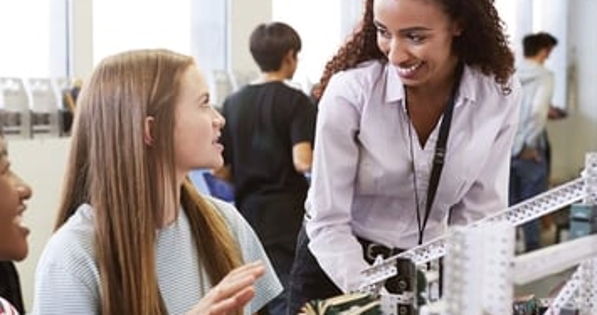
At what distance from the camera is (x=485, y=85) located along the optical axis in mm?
2119

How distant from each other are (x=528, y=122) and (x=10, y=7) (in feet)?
14.3

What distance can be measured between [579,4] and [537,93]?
141 inches

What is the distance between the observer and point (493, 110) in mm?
2109

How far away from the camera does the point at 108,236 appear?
1583mm

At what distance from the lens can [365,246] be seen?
6.96ft

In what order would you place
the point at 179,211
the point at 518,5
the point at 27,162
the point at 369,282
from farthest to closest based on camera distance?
the point at 518,5
the point at 27,162
the point at 179,211
the point at 369,282

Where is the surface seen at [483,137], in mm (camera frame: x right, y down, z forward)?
(377, -41, 2087)

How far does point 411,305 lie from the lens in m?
1.41

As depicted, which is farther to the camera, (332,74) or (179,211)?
(332,74)

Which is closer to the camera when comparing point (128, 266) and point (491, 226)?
point (491, 226)

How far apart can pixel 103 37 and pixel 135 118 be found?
2.84m

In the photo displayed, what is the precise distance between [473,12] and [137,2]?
2848 millimetres

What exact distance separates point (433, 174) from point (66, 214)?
2.56 ft

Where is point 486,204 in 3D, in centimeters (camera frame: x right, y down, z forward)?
(40, 10, 215)

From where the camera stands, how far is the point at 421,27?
196 cm

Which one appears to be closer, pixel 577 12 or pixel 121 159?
pixel 121 159

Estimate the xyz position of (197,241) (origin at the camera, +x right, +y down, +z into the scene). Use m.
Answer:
(-0.17, 0.15, 1.75)

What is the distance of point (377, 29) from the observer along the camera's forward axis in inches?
82.5

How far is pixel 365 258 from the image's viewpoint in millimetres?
2074

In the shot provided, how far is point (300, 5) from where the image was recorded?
241 inches

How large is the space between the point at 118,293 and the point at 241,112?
226 centimetres

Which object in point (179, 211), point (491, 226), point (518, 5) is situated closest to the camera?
point (491, 226)
